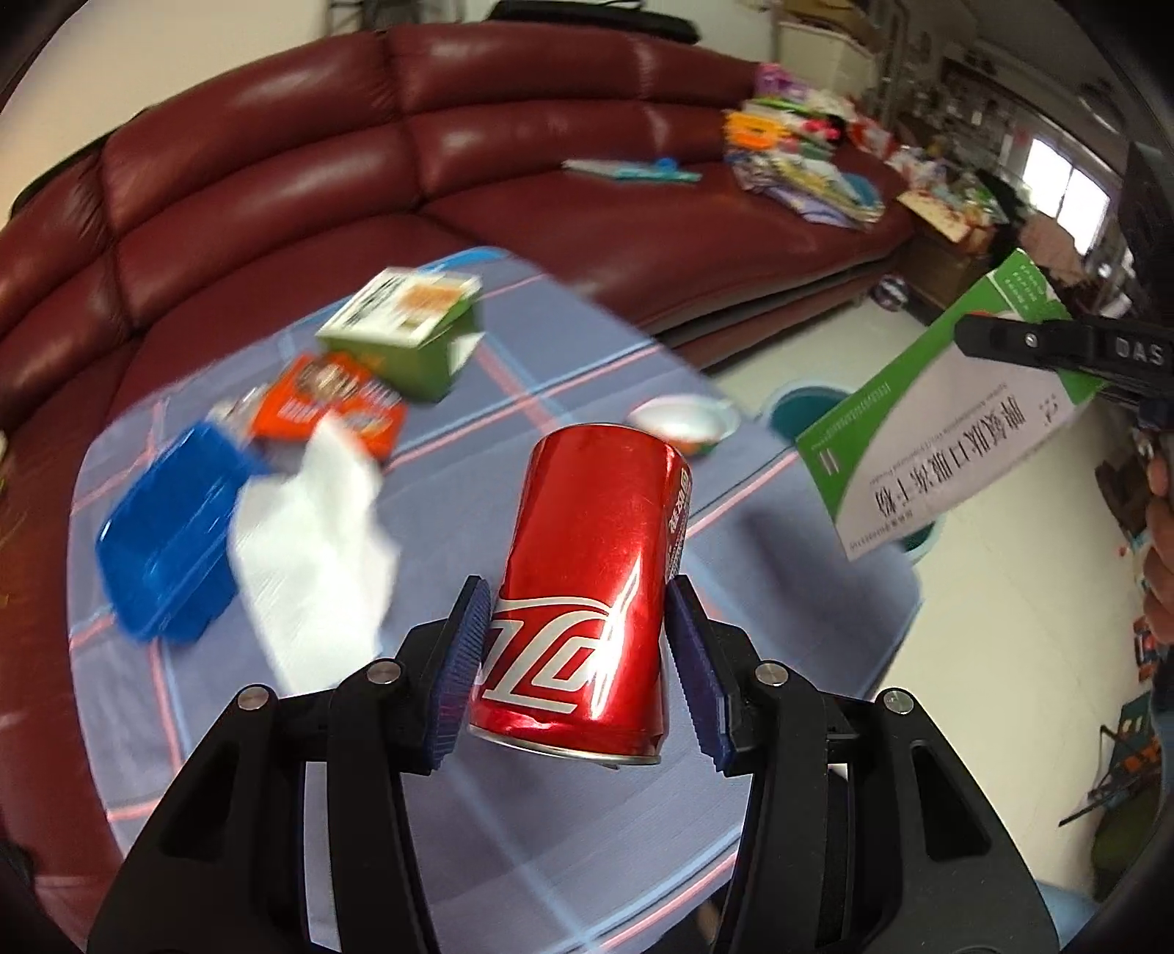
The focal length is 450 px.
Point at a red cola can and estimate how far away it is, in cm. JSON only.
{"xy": [594, 587], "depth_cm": 10.4}
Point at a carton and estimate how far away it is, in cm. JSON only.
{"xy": [946, 434], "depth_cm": 14.4}
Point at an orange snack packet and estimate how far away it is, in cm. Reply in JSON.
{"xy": [322, 400], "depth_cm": 27.4}
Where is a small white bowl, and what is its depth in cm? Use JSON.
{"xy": [686, 422], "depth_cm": 30.6}
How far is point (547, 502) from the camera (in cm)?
12.1
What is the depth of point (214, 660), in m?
0.20
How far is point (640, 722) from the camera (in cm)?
9.3
